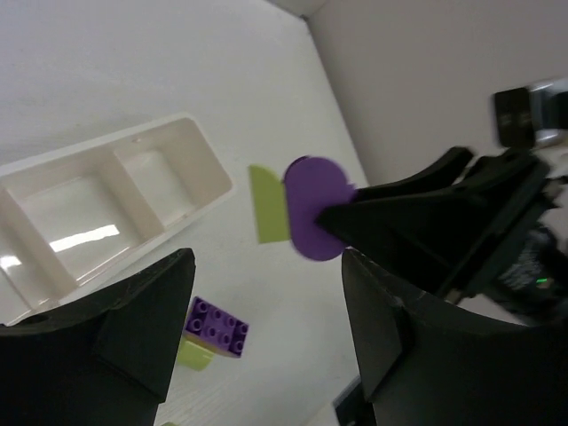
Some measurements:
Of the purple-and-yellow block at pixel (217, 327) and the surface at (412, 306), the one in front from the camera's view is the surface at (412, 306).
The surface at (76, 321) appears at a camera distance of 7.1 centimetres.
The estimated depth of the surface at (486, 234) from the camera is 19.3 centimetres.
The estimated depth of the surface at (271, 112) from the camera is 57.0 centimetres.
